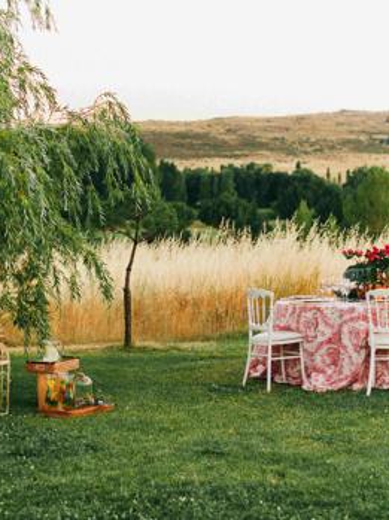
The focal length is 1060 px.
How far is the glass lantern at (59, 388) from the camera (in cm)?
821.9
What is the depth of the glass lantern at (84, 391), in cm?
828.1
